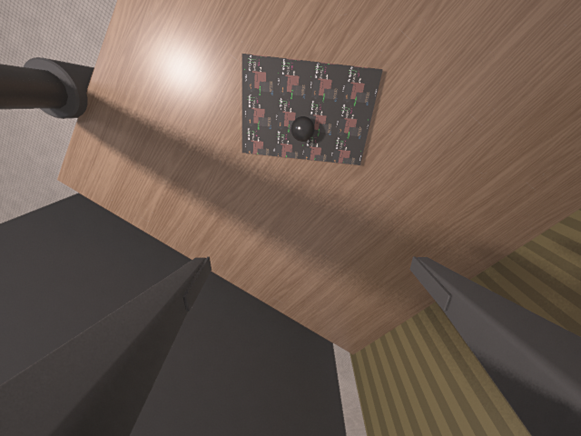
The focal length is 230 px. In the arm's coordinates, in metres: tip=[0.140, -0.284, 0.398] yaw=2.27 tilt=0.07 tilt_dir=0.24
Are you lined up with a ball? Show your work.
Ball: pixel (302, 128)
Where the gripper would land: (301, 148)
Offset right in the image ~ 0.000 m
Offset up in the image ~ 0.037 m
Image right, in the arm's axes = (cos(yaw), sin(yaw)) = (cos(2.27), sin(2.27)) = (-0.644, 0.765)
Image up, in the arm's axes = (-sin(yaw), cos(yaw)) = (-0.765, -0.644)
Move = offset right * image right + offset up * image up = 0.000 * (-0.644, 0.765) + 0.037 * (-0.765, -0.644) = (-0.028, -0.024) m
Target = tip + move = (0.140, -0.284) + (-0.028, -0.024) = (0.112, -0.308) m
Length of the move = sqrt((-0.028)**2 + (-0.024)**2) = 0.037 m
Lined up (within 0.02 m)? 0.037 >= 0.02, so no
